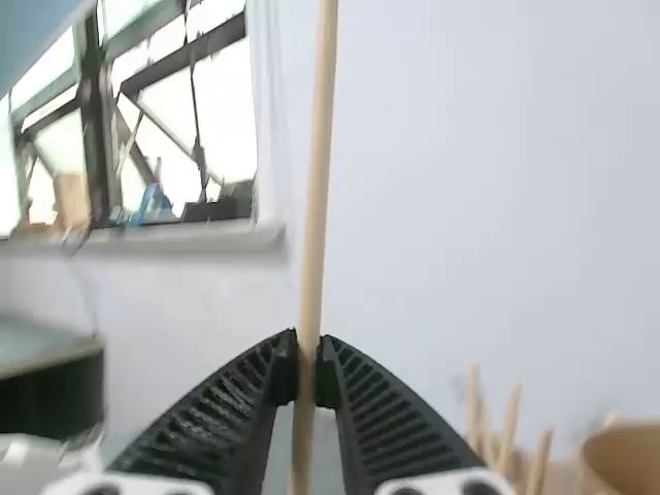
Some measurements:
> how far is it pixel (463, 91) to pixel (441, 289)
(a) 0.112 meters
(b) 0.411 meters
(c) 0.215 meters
c
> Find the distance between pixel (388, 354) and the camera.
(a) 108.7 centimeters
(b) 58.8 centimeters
b
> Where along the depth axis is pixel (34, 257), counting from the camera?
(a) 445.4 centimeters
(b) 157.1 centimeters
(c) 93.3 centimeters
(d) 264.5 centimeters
b
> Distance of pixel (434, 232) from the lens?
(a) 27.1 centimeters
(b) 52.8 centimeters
b
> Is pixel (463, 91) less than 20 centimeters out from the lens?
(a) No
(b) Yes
a
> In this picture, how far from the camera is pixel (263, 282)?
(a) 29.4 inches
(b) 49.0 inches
a
